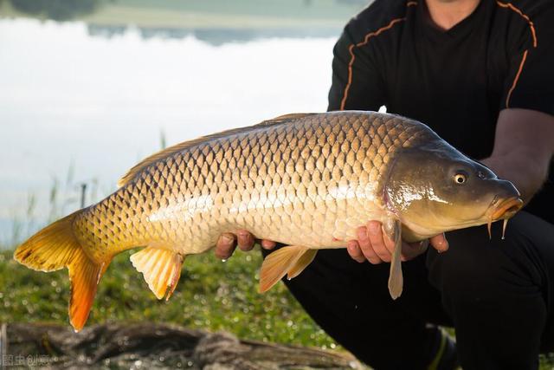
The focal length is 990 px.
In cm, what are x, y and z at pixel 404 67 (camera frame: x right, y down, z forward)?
(35, -32, 272)

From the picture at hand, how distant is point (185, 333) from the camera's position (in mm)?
2879

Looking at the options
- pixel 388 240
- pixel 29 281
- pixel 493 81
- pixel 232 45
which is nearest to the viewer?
pixel 388 240

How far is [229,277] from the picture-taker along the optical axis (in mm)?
3721

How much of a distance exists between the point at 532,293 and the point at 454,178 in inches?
19.7

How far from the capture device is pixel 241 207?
196 cm

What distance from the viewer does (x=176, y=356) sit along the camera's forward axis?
2773 millimetres

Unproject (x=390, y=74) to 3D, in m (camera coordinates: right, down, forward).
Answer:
(0.32, -0.31, 2.75)

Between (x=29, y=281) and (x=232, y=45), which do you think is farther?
(x=232, y=45)

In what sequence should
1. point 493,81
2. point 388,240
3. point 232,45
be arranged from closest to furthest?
point 388,240
point 493,81
point 232,45

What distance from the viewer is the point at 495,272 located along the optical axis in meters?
2.18

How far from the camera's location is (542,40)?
2482 millimetres

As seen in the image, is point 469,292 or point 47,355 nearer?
point 469,292

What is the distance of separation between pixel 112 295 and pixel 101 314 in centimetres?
18

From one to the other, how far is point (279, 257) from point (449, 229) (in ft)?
1.17

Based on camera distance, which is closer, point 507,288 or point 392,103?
point 507,288

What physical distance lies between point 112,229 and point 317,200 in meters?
0.47

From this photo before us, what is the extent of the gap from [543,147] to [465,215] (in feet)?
1.81

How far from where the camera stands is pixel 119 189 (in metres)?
2.09

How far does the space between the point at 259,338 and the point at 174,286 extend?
3.57ft

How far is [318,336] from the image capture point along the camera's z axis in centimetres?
313

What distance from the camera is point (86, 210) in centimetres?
210

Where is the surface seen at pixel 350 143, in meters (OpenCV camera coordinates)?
(0.14, -0.08, 1.89)
